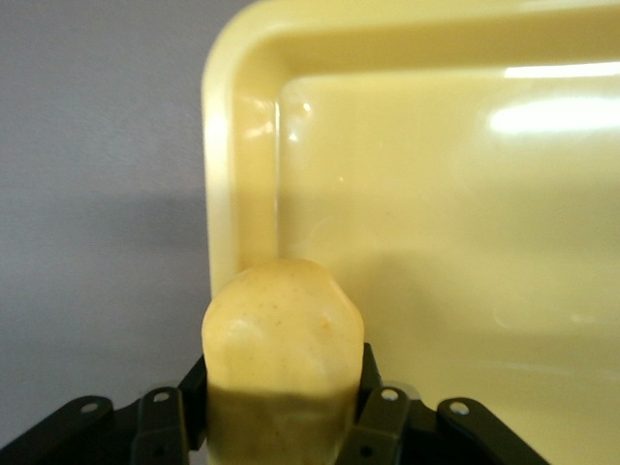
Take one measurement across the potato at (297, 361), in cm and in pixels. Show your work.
Real size ~ 5.1 cm
Edges: (206, 361), (361, 361)
Apparent size = 361 - 206 = 155 px
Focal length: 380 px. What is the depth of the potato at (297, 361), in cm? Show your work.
Depth = focal length * real size / apparent size = 380 * 5.1 / 155 = 12.5 cm
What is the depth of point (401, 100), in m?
0.174
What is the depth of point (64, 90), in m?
0.220
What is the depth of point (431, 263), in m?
0.183
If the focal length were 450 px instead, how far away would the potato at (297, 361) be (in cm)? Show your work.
Depth = focal length * real size / apparent size = 450 * 5.1 / 155 = 14.8 cm
